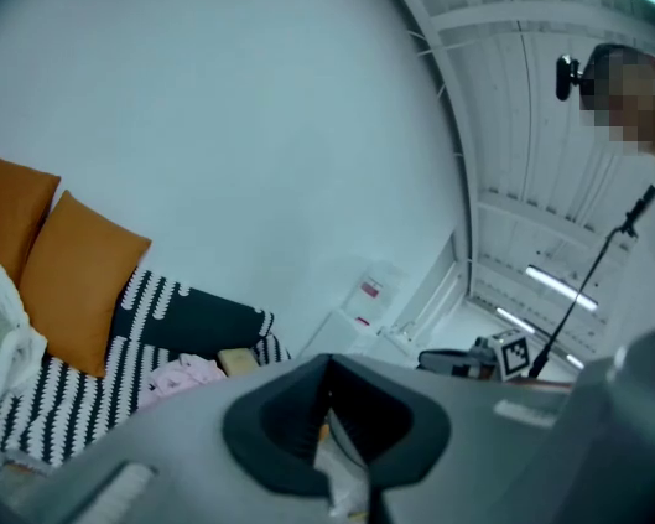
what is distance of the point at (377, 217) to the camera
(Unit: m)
1.53 m
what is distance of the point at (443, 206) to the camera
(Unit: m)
2.25 m
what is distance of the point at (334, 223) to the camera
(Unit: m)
1.30 m
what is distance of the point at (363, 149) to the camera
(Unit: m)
1.17 m
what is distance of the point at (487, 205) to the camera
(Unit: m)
2.18 m
